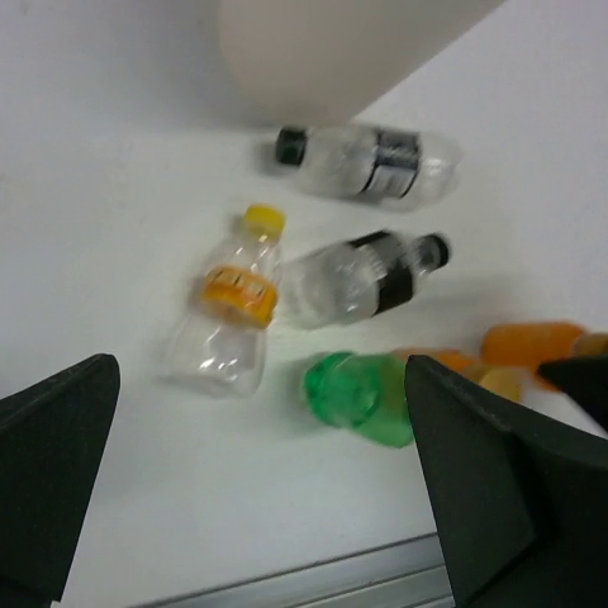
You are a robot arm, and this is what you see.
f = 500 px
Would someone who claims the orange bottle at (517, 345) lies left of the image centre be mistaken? Yes
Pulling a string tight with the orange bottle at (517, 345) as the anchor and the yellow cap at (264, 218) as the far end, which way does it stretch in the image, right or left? Left
